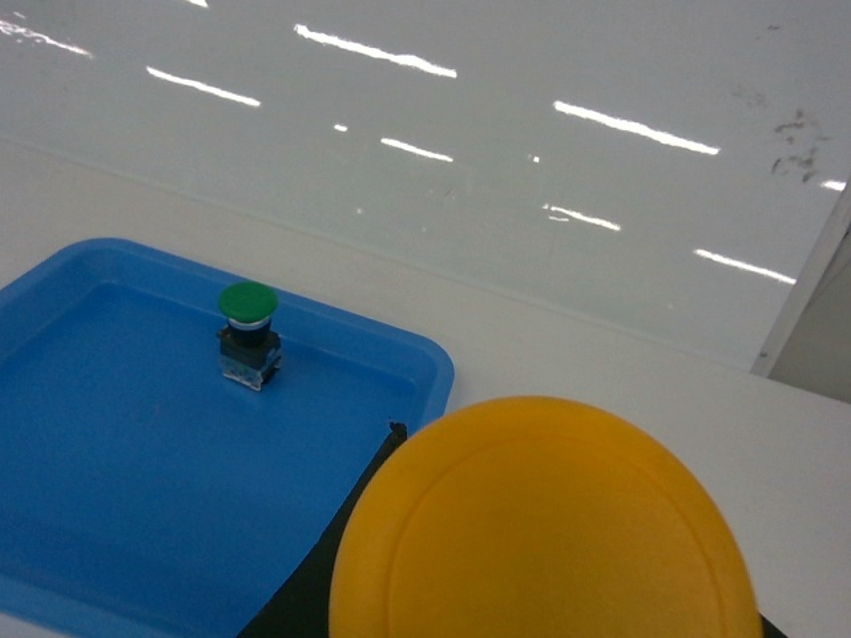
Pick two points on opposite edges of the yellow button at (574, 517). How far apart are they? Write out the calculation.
True span ~ 4.8 cm
Opposite edges: (351, 517), (722, 517)
Span in pixels = 722 - 351 = 371 px
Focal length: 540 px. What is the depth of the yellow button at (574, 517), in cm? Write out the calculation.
Distance from the camera = focal length * true span / span in pixels = 540 * 4.8 / 371 = 7.0 cm
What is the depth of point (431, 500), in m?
0.067
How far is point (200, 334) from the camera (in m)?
0.423
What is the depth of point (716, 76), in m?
0.475
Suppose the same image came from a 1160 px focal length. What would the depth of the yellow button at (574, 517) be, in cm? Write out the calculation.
Distance from the camera = focal length * true span / span in pixels = 1160 * 4.8 / 371 = 15.0 cm
